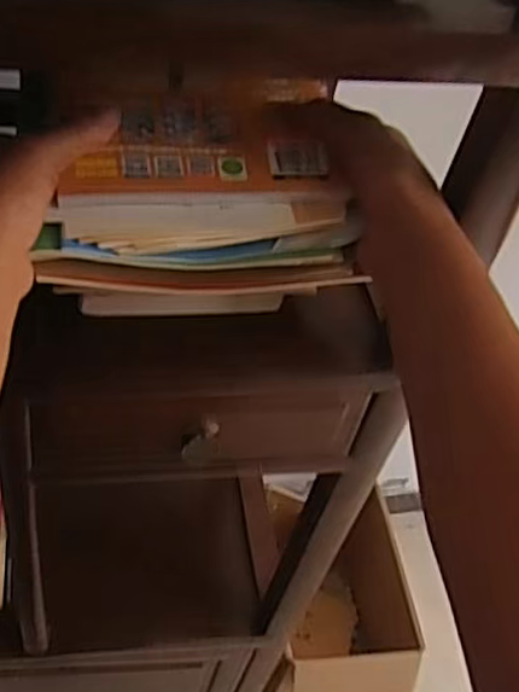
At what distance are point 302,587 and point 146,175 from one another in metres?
0.49

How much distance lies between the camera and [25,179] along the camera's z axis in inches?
14.70

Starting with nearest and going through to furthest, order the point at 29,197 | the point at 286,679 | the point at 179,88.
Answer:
the point at 29,197
the point at 179,88
the point at 286,679

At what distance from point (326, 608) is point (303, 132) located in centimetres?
123.5

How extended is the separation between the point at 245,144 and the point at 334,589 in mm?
1209

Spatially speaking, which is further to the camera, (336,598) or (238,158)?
(336,598)

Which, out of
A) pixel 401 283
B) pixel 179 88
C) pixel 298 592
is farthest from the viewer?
pixel 298 592

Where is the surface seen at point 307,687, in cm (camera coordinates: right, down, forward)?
(8.5, 63.4, 145.8)

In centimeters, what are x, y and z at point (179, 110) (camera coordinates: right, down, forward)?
(-4.8, -14.1, 43.6)

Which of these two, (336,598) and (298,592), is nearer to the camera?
(298,592)

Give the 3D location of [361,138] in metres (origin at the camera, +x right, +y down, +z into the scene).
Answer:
(0.056, -0.116, 0.419)

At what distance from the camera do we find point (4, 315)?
1.219 feet

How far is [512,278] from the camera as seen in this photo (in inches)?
72.19

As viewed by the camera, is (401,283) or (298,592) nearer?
(401,283)

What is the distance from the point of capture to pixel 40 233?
15.41 inches

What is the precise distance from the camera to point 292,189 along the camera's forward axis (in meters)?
0.43

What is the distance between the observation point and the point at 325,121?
16.93 inches

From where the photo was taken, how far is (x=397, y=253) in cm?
41.4

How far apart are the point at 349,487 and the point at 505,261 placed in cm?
132.0

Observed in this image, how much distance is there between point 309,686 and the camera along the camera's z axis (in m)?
1.46

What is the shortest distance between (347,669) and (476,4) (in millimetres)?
1303

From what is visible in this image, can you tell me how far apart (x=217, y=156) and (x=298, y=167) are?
0.05 meters

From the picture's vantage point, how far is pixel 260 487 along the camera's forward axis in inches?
38.97
